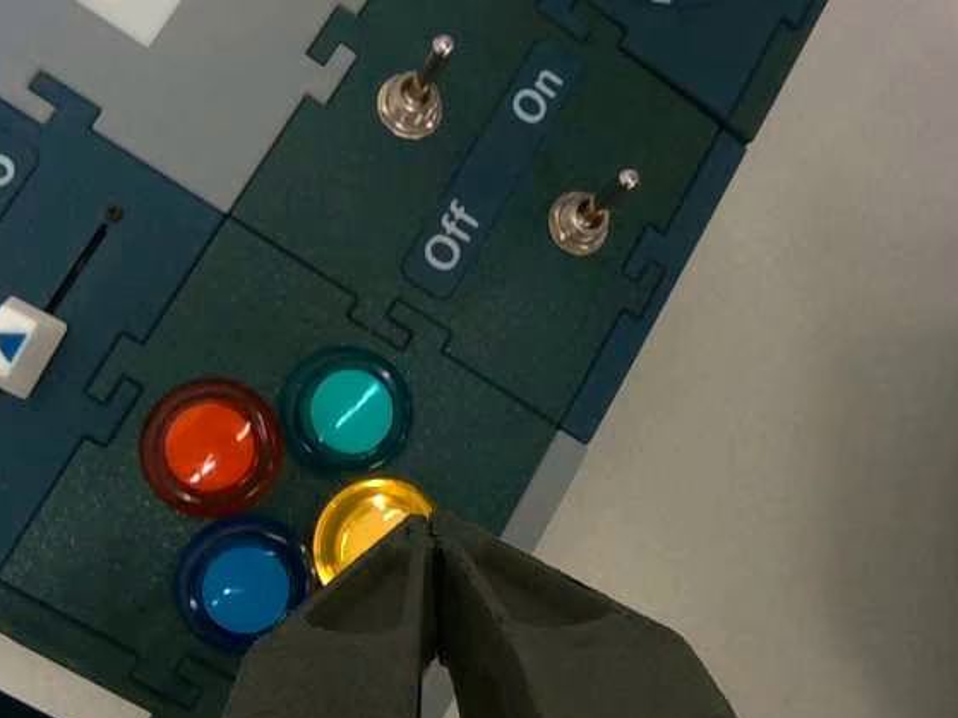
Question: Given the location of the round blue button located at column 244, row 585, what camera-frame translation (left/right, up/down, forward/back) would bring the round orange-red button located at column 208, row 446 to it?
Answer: 0.8cm right, 3.2cm down, 0.0cm forward.

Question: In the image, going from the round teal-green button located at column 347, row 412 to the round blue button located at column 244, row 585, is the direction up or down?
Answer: Down.

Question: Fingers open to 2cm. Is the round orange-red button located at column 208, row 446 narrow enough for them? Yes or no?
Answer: No.

